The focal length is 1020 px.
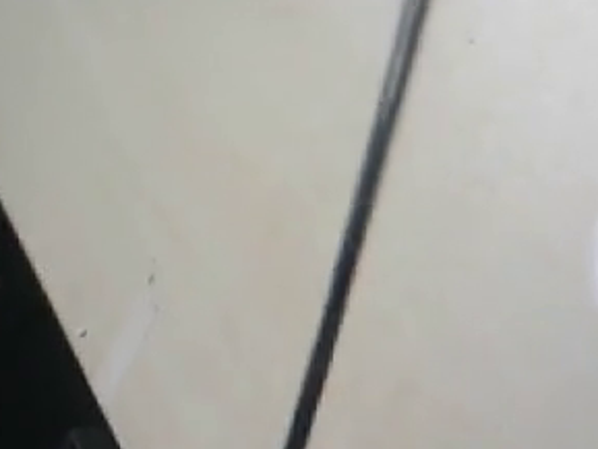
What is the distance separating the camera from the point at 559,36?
31.4cm

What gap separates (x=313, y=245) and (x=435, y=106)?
0.245 feet

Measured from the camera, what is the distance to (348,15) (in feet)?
1.287

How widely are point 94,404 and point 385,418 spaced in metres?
0.203

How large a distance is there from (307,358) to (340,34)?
125mm

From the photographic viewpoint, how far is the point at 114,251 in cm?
50.6

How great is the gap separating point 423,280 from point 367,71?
8.5 cm

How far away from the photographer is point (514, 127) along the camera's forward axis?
0.323m

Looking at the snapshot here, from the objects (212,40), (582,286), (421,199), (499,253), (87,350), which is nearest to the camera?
(582,286)

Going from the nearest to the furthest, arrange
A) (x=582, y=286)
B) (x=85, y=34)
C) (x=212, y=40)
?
(x=582, y=286)
(x=212, y=40)
(x=85, y=34)

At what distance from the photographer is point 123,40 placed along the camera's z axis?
0.527 meters

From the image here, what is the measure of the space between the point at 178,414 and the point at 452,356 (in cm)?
16.0

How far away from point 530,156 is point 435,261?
0.049 m

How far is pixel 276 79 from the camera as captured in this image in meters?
0.421

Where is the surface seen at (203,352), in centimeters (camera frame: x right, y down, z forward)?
(-4.1, 5.5, 43.7)

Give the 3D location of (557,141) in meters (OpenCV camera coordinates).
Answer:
(0.078, -0.025, 0.310)

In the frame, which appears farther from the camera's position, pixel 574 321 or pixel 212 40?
pixel 212 40

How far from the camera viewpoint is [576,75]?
0.308m

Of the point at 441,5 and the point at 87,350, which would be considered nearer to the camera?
the point at 441,5

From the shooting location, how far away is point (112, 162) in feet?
1.704

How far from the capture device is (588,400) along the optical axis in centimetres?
29.0

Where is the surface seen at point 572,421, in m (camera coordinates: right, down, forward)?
(0.078, 0.057, 0.293)

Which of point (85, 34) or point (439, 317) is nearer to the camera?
point (439, 317)
